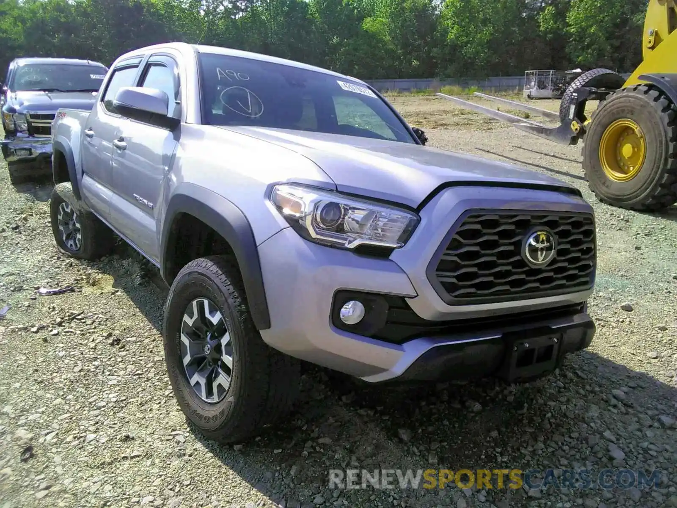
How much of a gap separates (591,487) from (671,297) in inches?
98.9

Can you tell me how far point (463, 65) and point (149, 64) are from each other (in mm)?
52229

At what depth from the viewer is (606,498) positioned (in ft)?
7.09

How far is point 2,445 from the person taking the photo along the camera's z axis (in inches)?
93.9

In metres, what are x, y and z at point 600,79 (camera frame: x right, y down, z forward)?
(4.02, -2.68, 7.87)

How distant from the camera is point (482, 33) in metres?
50.0

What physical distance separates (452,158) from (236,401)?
1564 millimetres

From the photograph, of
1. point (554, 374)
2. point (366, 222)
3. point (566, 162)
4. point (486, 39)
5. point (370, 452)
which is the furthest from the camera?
point (486, 39)

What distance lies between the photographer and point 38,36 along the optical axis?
146ft

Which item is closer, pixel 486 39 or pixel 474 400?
pixel 474 400

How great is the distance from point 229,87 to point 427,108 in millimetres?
19237

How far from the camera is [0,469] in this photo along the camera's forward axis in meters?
2.24

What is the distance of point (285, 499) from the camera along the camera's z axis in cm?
211

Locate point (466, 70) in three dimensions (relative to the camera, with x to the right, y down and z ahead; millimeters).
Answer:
(12700, -18260, 50969)

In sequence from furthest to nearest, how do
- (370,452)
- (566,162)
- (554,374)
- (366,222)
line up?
(566,162), (554,374), (370,452), (366,222)

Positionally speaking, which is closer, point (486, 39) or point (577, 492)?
point (577, 492)

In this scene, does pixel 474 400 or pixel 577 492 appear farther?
pixel 474 400

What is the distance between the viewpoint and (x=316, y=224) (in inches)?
75.6

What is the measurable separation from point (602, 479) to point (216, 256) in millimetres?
1998

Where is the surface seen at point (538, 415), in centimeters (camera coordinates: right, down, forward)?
(104, 84, 267)

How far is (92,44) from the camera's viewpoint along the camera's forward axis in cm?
4622

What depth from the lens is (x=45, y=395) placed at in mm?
2766

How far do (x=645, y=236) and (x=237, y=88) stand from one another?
14.6 feet
